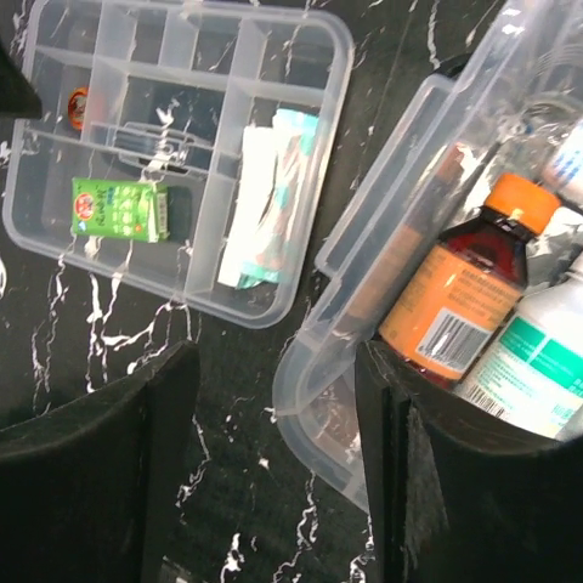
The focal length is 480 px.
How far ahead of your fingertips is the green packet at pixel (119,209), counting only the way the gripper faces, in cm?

about 13.7 centimeters

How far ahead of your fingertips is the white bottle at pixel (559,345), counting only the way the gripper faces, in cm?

about 2.2 centimeters

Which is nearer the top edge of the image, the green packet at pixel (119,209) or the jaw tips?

the green packet at pixel (119,209)

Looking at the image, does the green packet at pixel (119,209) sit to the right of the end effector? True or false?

false

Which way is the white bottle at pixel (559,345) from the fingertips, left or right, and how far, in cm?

11.2 centimeters right

